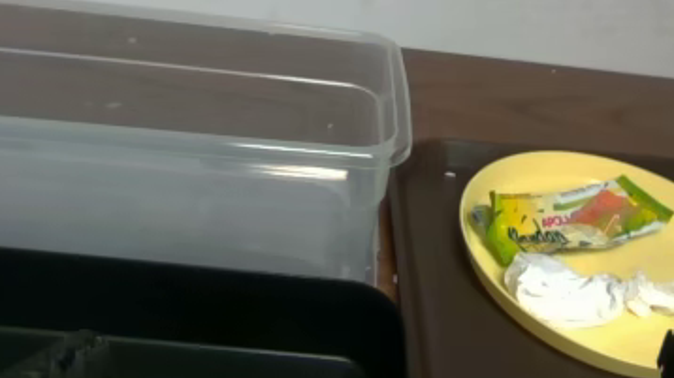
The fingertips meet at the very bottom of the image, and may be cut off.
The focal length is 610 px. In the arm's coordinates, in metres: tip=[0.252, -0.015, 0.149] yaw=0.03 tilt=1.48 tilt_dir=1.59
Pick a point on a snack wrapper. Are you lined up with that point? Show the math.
Snack wrapper: pixel (592, 217)
Spot straight below the gripper: below the image
Gap right in the image ≈ 0.155 m
Gap up in the image ≈ 0.244 m
Image right, in the arm's axes = (cos(yaw), sin(yaw)) = (cos(0.03), sin(0.03)) = (1.000, 0.030)
Image up, in the arm's axes = (-sin(yaw), cos(yaw)) = (-0.030, 1.000)
Move = gap right × image right + gap up × image up = 0.155 × (1.000, 0.030) + 0.244 × (-0.030, 1.000) = (0.148, 0.249) m
Target = tip + move = (0.252, -0.015) + (0.148, 0.249) = (0.400, 0.234) m
Distance to move = √(0.148² + 0.249²) = 0.290 m
Lined up (within 0.02 m)? 0.290 ≥ 0.02, so no
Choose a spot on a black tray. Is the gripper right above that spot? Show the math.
Black tray: pixel (260, 356)
Spot straight below the gripper: below the image
Gap right in the image ≈ -0.032 m
Gap up in the image ≈ 0.124 m
Image right, in the arm's axes = (cos(yaw), sin(yaw)) = (cos(0.03), sin(0.03)) = (1.000, 0.030)
Image up, in the arm's axes = (-sin(yaw), cos(yaw)) = (-0.030, 1.000)
Move = gap right × image right + gap up × image up = -0.032 × (1.000, 0.030) + 0.124 × (-0.030, 1.000) = (-0.036, 0.123) m
Target = tip + move = (0.252, -0.015) + (-0.036, 0.123) = (0.216, 0.108) m
Distance to move = √((-0.036)² + 0.123²) = 0.128 m
Lined up (within 0.02 m)? 0.128 ≥ 0.02, so no
